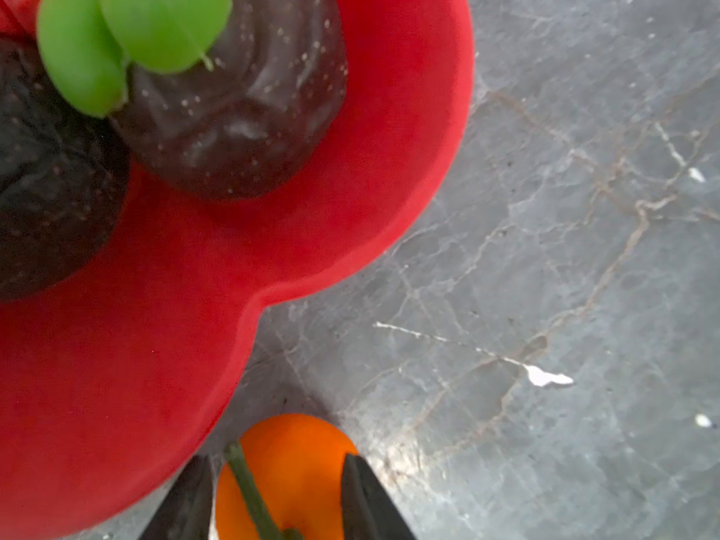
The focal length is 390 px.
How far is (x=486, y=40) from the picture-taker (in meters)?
0.145

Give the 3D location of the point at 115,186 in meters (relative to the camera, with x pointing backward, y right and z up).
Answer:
(-0.085, -0.060, 0.019)

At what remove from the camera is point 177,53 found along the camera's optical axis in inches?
2.29

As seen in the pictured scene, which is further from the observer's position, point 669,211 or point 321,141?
point 669,211

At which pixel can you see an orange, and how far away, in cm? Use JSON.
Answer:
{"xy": [285, 493], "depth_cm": 9.8}

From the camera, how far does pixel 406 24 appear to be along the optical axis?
9.2cm

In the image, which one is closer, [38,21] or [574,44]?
[38,21]

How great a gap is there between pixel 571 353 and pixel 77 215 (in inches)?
6.10

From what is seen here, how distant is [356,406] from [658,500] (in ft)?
0.343

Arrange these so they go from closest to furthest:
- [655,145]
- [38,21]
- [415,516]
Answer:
[38,21]
[415,516]
[655,145]

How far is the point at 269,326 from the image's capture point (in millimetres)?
126

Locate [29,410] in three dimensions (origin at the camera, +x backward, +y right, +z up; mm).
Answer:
(-76, -74, -30)

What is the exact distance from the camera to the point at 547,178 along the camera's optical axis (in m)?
0.150

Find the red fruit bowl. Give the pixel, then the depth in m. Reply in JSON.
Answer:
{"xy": [84, 408], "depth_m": 0.077}

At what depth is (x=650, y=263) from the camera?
15.8 cm

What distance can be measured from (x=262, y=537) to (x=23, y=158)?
9.4cm

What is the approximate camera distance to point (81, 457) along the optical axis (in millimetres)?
72

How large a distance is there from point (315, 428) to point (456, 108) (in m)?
0.083

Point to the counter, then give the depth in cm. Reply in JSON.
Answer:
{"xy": [632, 255], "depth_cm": 15.7}

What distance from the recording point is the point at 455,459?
141 millimetres
